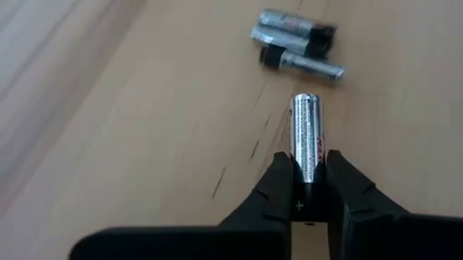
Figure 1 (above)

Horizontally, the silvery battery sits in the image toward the right.
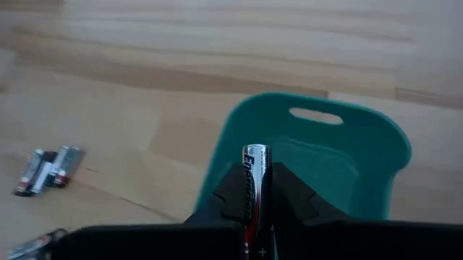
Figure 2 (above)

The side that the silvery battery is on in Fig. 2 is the left.
